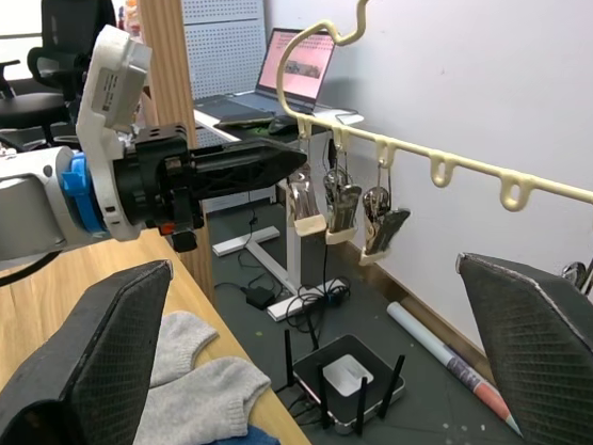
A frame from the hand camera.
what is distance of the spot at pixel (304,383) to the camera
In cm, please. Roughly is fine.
103 centimeters

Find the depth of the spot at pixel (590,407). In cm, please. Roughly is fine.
6 centimeters

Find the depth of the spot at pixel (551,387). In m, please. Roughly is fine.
0.07 meters

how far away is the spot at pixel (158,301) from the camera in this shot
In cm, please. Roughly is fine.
10 centimeters

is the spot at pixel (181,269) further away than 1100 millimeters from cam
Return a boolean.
False

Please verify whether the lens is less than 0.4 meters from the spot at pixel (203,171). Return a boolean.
True

